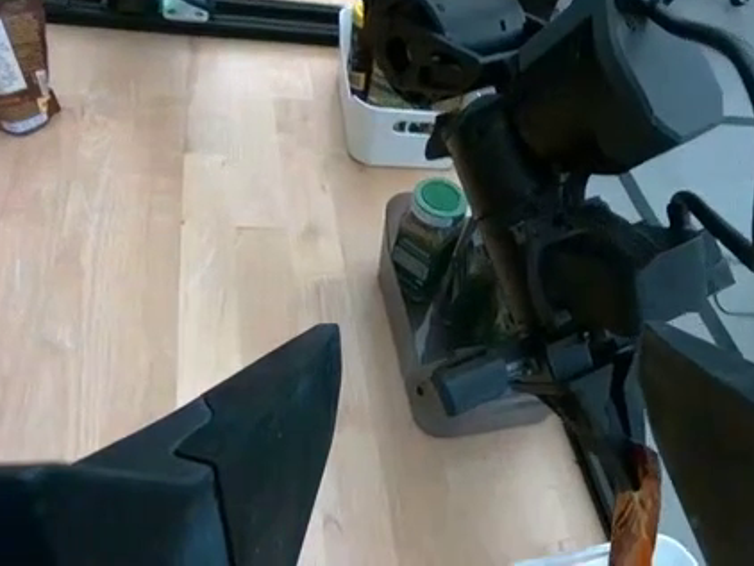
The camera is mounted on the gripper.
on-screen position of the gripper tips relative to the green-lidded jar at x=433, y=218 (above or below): below
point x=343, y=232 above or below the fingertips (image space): above
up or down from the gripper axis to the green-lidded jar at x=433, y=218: down
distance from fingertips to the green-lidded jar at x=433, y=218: 34.5 cm
